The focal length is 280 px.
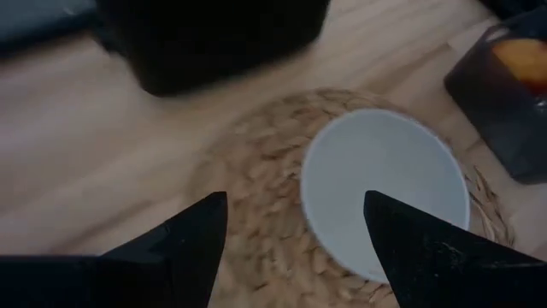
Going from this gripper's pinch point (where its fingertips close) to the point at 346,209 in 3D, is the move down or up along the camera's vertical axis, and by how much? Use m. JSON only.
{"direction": "down", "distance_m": 0.034}

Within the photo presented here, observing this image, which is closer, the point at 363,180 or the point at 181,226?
the point at 181,226

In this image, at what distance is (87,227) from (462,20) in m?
0.590

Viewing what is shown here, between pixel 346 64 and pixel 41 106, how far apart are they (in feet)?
1.240

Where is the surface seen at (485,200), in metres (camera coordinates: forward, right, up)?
(0.328, 0.251, -0.053)

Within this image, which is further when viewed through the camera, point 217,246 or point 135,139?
point 135,139

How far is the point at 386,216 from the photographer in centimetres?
8.9

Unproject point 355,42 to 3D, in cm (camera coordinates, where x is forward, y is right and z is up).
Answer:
(39.6, 11.6, 16.4)

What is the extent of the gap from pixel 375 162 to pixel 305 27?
0.179 m

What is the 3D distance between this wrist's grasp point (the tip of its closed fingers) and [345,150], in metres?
0.177

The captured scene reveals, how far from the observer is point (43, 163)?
0.293 meters

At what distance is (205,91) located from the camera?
34.1 cm

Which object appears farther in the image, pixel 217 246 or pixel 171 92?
pixel 171 92

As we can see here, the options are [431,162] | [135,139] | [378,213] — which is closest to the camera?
[378,213]

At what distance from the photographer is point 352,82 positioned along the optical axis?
0.371 meters

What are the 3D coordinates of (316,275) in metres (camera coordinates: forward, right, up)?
(0.280, 0.042, -0.121)

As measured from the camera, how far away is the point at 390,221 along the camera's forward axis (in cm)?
8.7

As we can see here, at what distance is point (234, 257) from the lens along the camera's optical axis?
0.276 metres

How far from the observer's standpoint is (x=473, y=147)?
0.359 metres

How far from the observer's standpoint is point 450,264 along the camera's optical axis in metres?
0.063

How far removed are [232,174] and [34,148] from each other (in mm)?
216

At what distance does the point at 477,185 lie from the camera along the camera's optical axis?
33.4cm

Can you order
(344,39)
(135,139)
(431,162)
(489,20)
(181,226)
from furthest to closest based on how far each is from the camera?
(489,20)
(344,39)
(135,139)
(431,162)
(181,226)

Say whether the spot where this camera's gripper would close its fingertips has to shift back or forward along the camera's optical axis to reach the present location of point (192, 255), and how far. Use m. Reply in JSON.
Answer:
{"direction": "back", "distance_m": 0.039}

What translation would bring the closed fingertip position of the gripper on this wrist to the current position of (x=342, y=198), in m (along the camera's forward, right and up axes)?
(0.171, 0.058, -0.023)

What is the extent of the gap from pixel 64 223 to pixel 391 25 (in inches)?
19.36

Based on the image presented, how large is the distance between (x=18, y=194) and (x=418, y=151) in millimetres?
407
